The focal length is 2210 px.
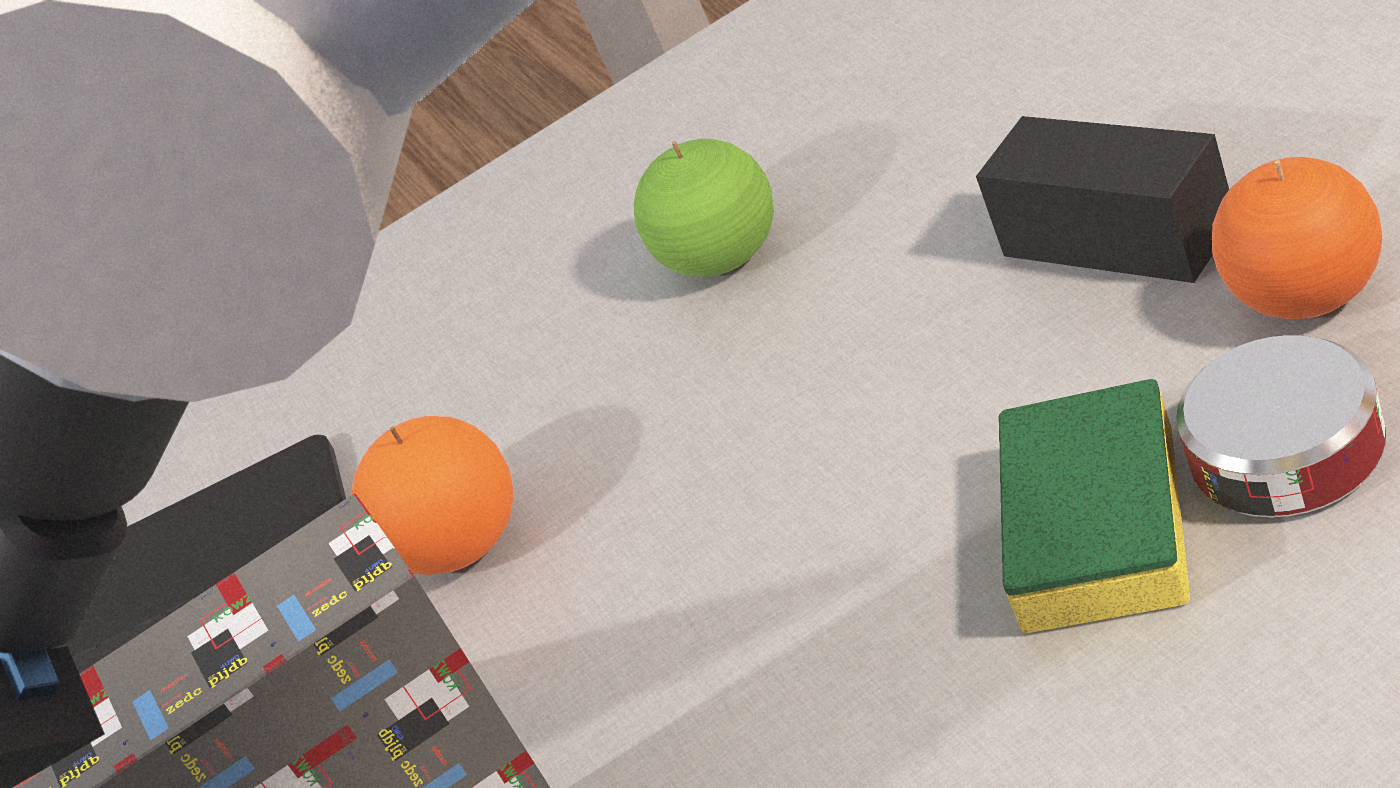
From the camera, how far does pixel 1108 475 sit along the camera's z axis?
957mm

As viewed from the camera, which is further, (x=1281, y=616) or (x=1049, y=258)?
(x=1049, y=258)

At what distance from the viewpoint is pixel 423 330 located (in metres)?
1.29

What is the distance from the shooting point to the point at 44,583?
1.853 ft

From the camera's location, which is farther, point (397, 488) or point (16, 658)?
point (397, 488)

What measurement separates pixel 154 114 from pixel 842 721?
0.57 m

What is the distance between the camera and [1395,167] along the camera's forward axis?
3.567 ft

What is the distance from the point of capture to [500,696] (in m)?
1.04

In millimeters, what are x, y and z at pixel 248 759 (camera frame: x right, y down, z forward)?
(-166, 134, 811)

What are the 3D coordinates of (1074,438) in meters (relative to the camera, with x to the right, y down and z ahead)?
(0.167, 0.020, 0.981)

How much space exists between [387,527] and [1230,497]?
402 mm

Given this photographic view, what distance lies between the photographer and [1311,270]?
0.99 meters

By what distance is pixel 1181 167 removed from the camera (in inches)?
41.61

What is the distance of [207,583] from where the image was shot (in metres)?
1.17

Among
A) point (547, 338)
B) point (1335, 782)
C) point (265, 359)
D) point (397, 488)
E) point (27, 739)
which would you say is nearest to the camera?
point (265, 359)

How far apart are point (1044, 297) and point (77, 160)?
72.3cm

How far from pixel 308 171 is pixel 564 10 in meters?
2.48

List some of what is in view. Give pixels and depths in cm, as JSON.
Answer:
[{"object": "box", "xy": [1105, 196], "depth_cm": 106.8}]
